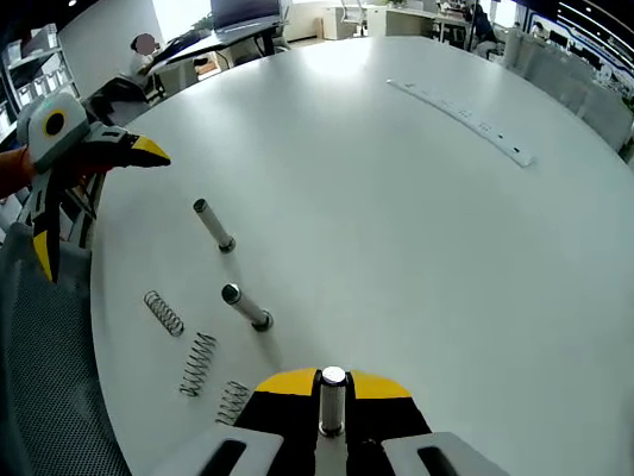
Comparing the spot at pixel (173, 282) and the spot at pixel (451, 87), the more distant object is the spot at pixel (451, 87).
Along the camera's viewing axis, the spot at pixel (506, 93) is 40.9 cm out.
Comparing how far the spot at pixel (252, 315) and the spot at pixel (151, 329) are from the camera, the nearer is the spot at pixel (252, 315).
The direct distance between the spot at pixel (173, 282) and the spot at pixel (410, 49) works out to 85.9 cm.
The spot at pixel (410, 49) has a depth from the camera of 59.2 cm.
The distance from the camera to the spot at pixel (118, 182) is 33.6 cm.
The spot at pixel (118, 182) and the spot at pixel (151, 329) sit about 30.8 cm from each other.
